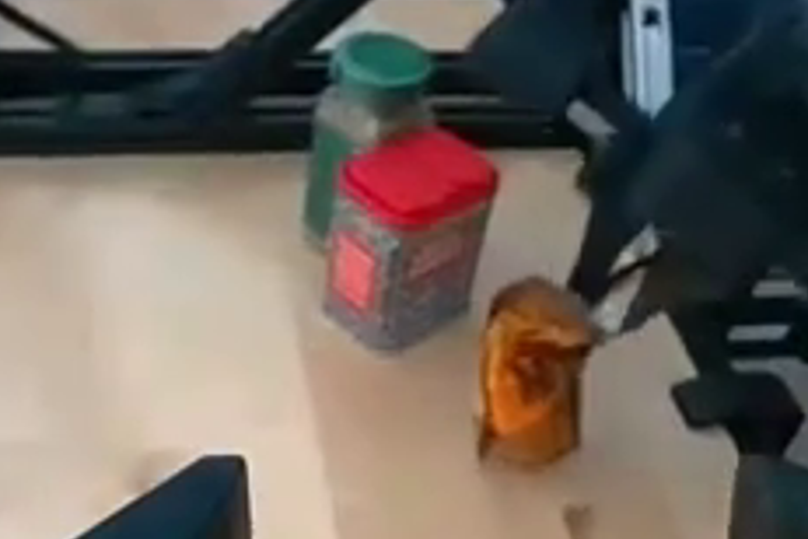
Operator: Which horizontal direction in the frame leads the brown-orange sachet to the red box at (407, 239)?
[1] right [2] left
Robot: 2
Operator: right or left: where does the green-lidded jar have to go to get to the brown-orange sachet?
[1] left [2] right
Robot: 2
Operator: So the gripper opens to 18 millimeters. Is the brown-orange sachet too wide for it?
[1] Yes [2] No
Robot: 1
Operator: With respect to the picture, does the red box at (407, 239) head down or up to reach the green-lidded jar?
[1] up [2] down
Robot: 1
Operator: Vertical direction only, in the image: which way is the brown-orange sachet from the green-lidded jar, up or down?
[1] down [2] up
Robot: 1
